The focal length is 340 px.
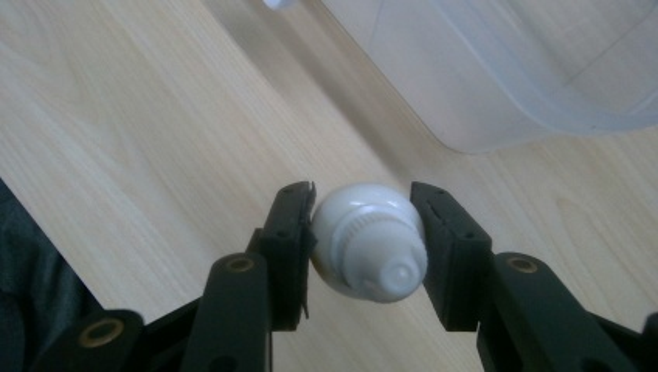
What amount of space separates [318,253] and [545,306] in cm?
4.9

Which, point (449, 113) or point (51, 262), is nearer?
point (449, 113)

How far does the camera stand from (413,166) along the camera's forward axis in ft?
0.668

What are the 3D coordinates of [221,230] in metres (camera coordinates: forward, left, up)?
(0.199, 0.063, -0.026)

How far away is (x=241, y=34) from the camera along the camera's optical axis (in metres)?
0.203

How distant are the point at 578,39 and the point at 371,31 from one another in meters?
0.129

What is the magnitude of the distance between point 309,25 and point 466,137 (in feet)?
0.383

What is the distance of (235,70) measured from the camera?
20.2 cm

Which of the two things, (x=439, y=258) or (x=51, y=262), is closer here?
(x=439, y=258)

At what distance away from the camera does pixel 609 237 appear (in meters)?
0.207

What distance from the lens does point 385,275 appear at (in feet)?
0.229

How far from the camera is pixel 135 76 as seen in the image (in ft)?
0.656

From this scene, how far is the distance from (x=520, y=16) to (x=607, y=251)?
0.156m

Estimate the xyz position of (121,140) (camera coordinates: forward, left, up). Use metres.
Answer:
(0.199, 0.122, 0.027)

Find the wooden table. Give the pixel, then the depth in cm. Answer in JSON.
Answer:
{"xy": [117, 140], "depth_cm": 19.9}

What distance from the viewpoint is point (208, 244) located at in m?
0.199

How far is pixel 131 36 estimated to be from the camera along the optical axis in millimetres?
201

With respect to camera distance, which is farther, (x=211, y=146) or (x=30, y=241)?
(x=30, y=241)
